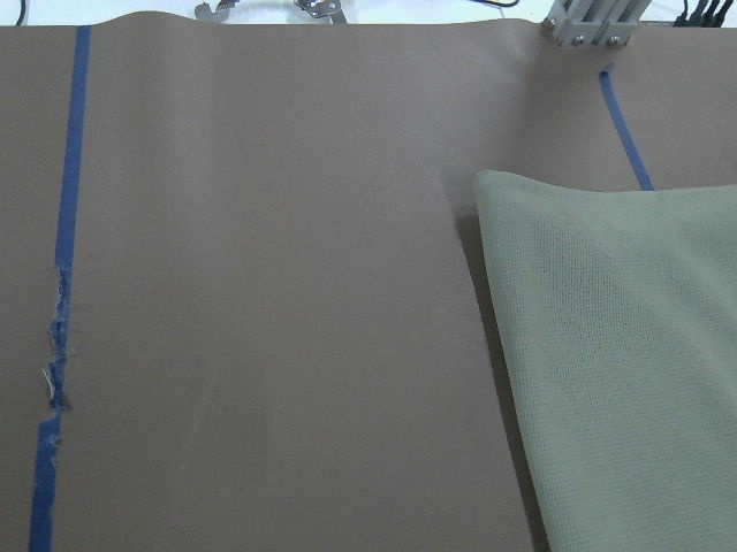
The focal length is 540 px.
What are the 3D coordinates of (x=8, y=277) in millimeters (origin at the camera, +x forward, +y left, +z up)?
(303, 204, 1)

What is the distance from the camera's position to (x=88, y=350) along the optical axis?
0.291 m

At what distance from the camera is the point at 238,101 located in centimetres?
37.8

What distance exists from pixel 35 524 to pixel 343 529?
0.147 m

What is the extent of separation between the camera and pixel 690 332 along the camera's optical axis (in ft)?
1.134

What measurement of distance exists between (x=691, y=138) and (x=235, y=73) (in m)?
0.355

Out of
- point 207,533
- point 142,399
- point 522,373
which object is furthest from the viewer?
point 522,373

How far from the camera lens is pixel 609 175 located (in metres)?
0.394

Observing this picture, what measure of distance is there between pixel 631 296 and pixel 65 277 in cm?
35.0

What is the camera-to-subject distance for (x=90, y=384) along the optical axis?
0.284m

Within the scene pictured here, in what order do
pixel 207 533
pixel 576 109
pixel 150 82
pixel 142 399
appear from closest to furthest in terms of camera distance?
pixel 207 533, pixel 142 399, pixel 150 82, pixel 576 109

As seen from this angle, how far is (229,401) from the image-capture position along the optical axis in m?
0.289

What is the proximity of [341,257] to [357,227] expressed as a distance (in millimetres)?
25

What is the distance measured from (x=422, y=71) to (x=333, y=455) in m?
0.292

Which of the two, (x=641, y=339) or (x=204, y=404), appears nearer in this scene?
(x=204, y=404)

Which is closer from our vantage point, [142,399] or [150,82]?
[142,399]

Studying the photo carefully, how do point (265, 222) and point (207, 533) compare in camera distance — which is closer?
point (207, 533)

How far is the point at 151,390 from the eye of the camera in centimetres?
28.7

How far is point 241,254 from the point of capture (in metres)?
0.328

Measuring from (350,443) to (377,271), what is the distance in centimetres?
10.5

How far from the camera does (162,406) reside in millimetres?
284

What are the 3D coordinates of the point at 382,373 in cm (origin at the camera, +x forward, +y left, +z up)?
(30.7, -0.8, -5.4)

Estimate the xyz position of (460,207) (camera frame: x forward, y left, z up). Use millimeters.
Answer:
(365, -62, 49)
